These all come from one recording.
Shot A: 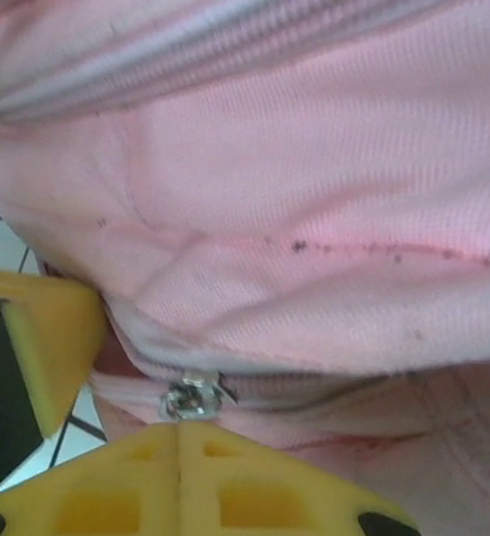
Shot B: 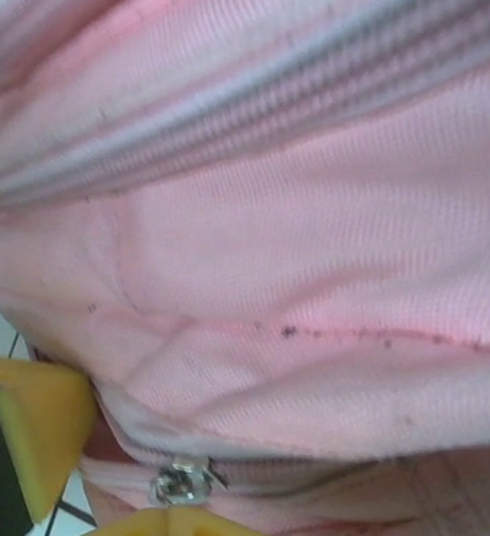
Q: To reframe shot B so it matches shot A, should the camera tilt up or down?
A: down
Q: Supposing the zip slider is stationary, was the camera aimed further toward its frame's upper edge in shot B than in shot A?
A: yes
